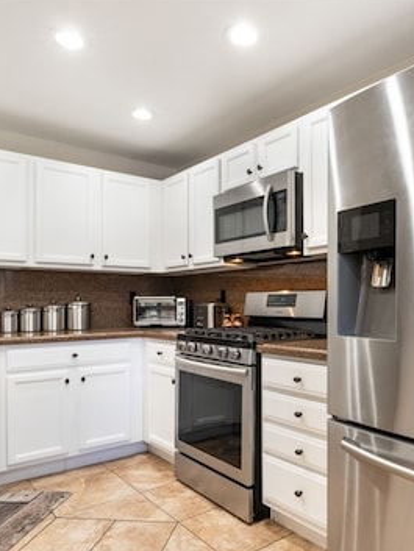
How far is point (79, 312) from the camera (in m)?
3.492
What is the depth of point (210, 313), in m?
3.438
